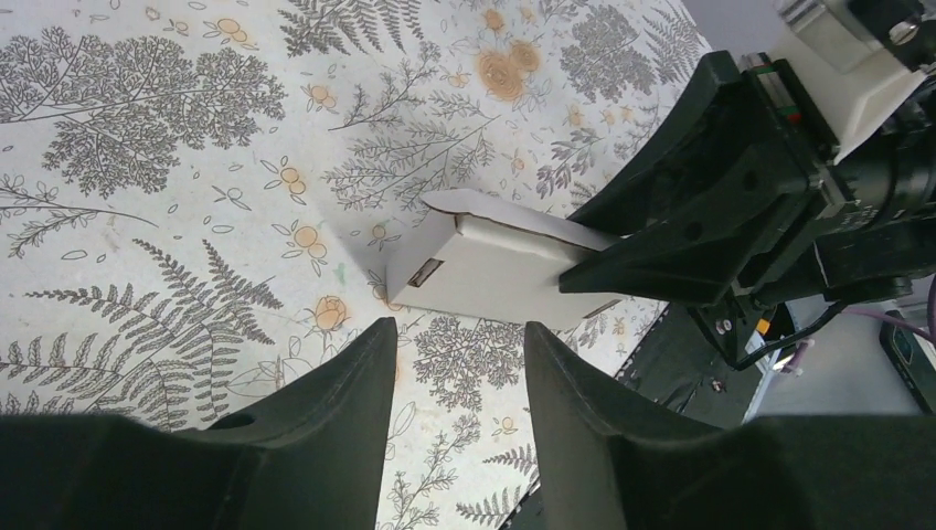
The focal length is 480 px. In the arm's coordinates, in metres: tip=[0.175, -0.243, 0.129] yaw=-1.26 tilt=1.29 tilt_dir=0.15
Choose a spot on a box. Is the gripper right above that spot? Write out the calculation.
Box: at (486, 260)
Where the gripper would land: (347, 379)
Gap right in the picture ≈ 0.044 m
Gap up in the picture ≈ 0.053 m
Picture right, in the arm's axes = (cos(yaw), sin(yaw)) = (cos(-1.26), sin(-1.26)) = (0.306, -0.952)
Picture up, in the arm's axes = (-sin(yaw), cos(yaw)) = (0.952, 0.306)
Move = gap right * picture right + gap up * picture up = 0.044 * (0.306, -0.952) + 0.053 * (0.952, 0.306) = (0.064, -0.026) m
Goal = tip + move = (0.175, -0.243) + (0.064, -0.026) = (0.239, -0.269) m
Length of the move = sqrt(0.064^2 + (-0.026)^2) = 0.069 m
Lined up (within 0.02 m)? 0.069 >= 0.02, so no
